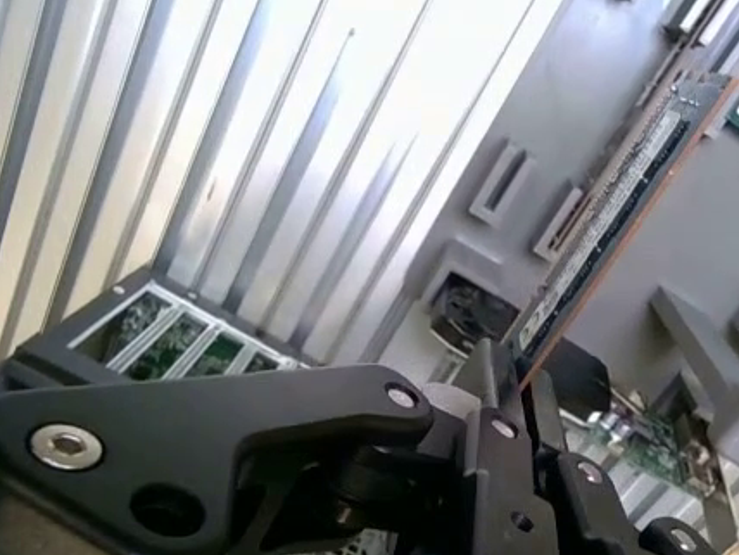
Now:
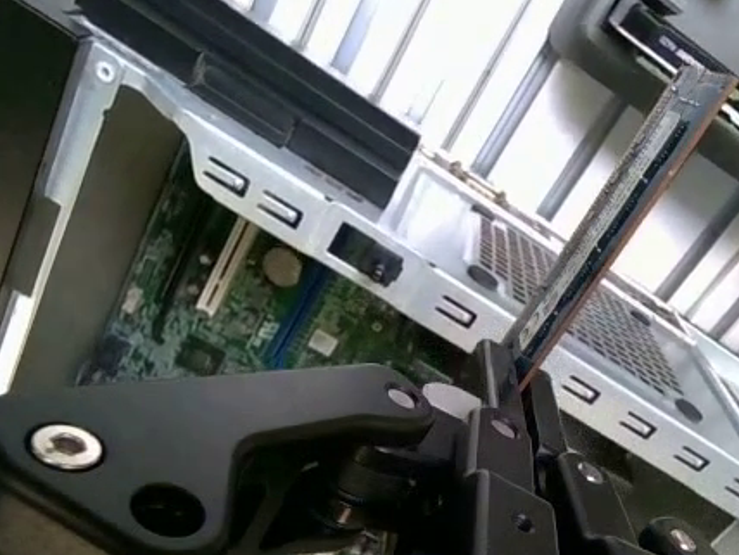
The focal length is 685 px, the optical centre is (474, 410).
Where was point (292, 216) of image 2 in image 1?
out of view
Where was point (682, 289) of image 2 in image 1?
hidden
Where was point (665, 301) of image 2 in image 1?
hidden
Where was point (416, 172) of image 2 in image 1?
hidden
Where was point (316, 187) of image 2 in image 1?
hidden
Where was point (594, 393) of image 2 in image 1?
out of view
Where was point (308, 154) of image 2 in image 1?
hidden
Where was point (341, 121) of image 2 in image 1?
hidden
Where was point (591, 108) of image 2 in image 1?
hidden
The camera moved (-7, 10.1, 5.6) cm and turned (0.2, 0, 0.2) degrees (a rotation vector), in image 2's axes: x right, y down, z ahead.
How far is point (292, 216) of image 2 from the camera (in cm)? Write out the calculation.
In image 1: out of view, so can't triangulate
Depth by eye ≈ 17.9 cm
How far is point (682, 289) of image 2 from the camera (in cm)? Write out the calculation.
In image 1: hidden, so can't triangulate
Depth by eye ≈ 36.4 cm
